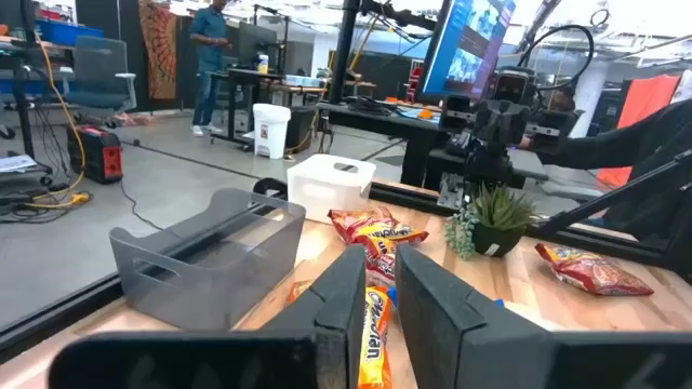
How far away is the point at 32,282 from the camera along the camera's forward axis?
1604 millimetres

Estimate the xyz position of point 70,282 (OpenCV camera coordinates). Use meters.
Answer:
(-1.320, 0.402, 1.644)

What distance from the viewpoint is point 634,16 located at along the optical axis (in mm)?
4425

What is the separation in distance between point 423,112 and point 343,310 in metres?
1.25

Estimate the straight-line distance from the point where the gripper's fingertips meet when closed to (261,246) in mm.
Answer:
274

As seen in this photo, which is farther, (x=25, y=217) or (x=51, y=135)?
(x=51, y=135)

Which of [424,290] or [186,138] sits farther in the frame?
[186,138]

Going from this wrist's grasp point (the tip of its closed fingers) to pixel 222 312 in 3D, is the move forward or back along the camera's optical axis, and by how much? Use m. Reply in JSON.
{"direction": "forward", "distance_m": 0.217}

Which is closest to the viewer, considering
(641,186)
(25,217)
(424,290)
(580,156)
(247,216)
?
(424,290)

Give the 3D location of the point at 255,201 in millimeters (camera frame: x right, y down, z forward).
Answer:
(-131, 5, 492)

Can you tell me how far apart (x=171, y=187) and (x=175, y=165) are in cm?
59.3

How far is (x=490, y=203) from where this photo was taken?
0.57 m

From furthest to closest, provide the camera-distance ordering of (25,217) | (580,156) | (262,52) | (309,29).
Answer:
(309,29)
(262,52)
(25,217)
(580,156)

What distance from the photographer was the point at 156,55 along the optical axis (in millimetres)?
4955

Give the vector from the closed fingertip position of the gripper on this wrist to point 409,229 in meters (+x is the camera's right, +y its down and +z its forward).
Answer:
(0.089, 0.033, 0.467)

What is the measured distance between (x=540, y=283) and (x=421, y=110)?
2.881ft

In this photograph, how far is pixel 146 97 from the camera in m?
5.00

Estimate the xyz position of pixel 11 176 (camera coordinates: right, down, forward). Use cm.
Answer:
(-237.1, -15.0, 243.5)

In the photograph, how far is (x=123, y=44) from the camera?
11.815 ft

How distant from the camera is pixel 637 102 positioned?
15.292ft

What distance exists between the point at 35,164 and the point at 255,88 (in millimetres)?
2383

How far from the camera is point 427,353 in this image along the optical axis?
0.249 ft

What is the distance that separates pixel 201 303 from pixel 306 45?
5.17 metres

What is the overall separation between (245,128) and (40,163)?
2315mm

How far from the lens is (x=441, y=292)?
0.07m

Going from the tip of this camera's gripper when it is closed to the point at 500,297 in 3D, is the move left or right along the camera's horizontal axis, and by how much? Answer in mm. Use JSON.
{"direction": "right", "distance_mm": 196}

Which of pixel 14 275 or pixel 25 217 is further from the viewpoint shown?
pixel 25 217
